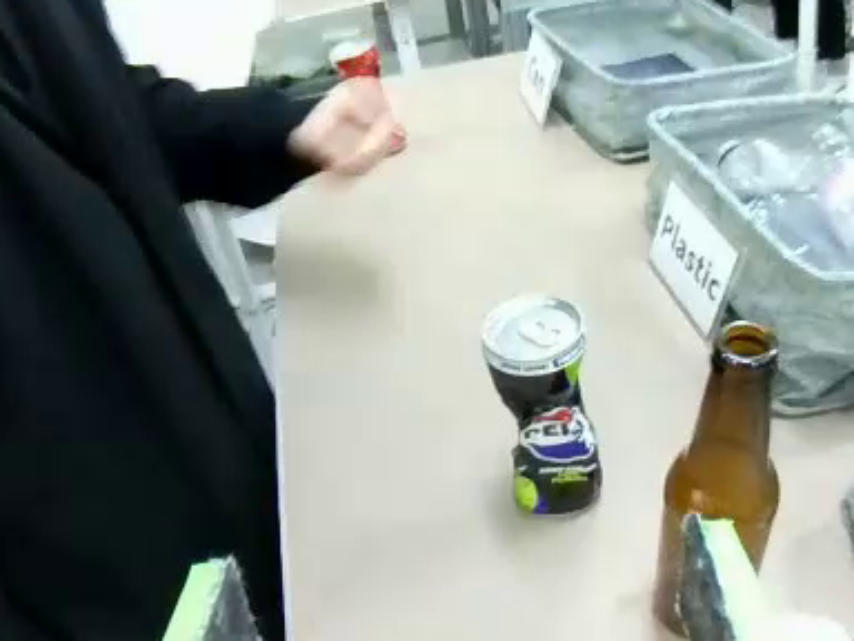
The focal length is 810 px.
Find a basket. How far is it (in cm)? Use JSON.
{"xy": [641, 52], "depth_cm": 97.3}
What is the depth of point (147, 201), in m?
0.45
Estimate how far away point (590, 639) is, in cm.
41.1
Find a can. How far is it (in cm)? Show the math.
Pixel: (532, 334)
Endpoints: (519, 297), (556, 408)
Apparent size = √((556 - 519)² + (408 - 297)²) = 117 px
Actual size ≈ 6.4 cm
Distance from the camera = focal length · actual size / apparent size = 810 · 6.4 / 117 = 44.3 cm
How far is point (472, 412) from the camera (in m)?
0.56
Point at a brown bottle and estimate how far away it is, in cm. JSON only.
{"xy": [721, 479], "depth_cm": 32.4}
